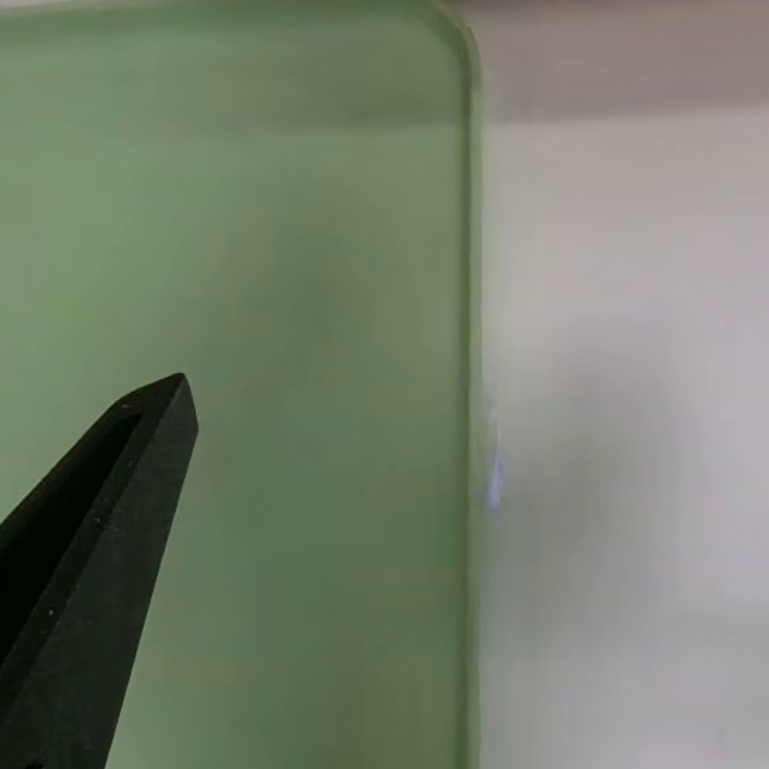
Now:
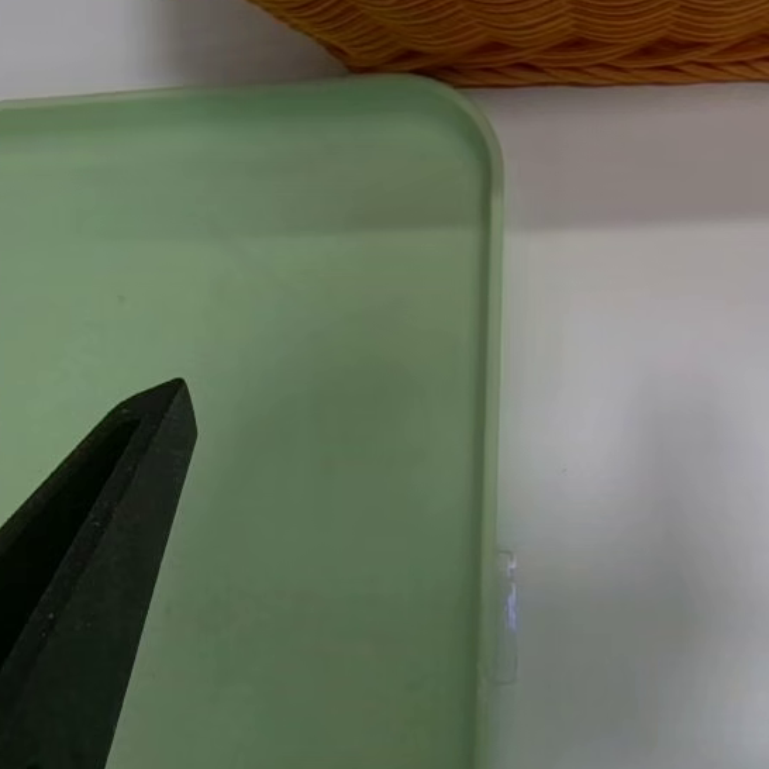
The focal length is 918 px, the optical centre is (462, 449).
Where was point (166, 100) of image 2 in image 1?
[171, 5]
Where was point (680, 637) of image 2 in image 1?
[633, 469]
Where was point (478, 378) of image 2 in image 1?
[461, 256]
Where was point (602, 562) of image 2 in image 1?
[568, 410]
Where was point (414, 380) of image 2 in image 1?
[407, 259]
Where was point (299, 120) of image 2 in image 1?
[295, 23]
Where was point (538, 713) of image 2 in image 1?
[517, 533]
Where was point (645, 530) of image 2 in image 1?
[604, 382]
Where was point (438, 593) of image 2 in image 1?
[432, 439]
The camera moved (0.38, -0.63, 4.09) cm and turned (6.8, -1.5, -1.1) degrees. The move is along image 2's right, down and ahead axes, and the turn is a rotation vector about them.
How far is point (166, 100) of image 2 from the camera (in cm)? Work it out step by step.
In image 1: (171, 5)
Lens distortion: small
Corrected for the turn = (171, 5) rotated by (-6.8, 1.5, 1.1) degrees = (218, 131)
Shift in x = 218 - 166 = 52 px
Pixels from centre = 218 - 462 = -244 px
Depth = (focal length × move right - pixels from centre × move ahead) / shift = (918 × 0.38 - (-244) × 4.09) / 52 = (348.84 - (-997.96)) / 52 = 1346.8 / 52 = 25.9 cm
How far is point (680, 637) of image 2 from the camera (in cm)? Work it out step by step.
In image 1: (633, 469)
Lens distortion: small
Corrected for the turn = (633, 469) rotated by (-6.8, 1.5, 1.1) degrees = (658, 583)
Shift in y = 583 - 637 = -54 px
Pixels from centre = 583 - 449 = 134 px
Depth = (focal length × move down - pixels from centre × move ahead) / shift = (918 × (-0.63) - 134 × 4.09) / (-54) = (-578.34 - 548.06) / (-54) = -1126.4 / (-54) = 20.9 cm
